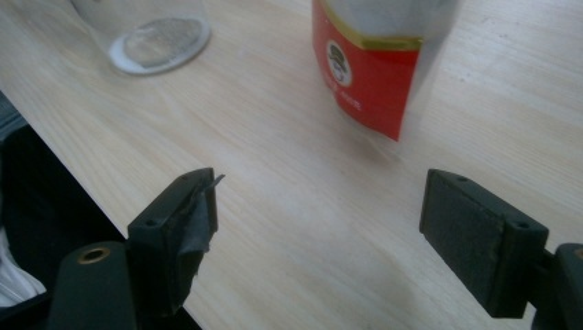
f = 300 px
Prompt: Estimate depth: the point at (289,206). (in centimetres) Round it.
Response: 15 cm

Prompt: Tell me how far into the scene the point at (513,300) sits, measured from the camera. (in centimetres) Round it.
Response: 7 cm

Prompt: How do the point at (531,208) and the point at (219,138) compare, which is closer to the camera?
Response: The point at (531,208)

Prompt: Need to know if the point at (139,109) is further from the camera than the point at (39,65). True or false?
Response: False

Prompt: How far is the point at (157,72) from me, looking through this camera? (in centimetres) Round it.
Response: 21 cm

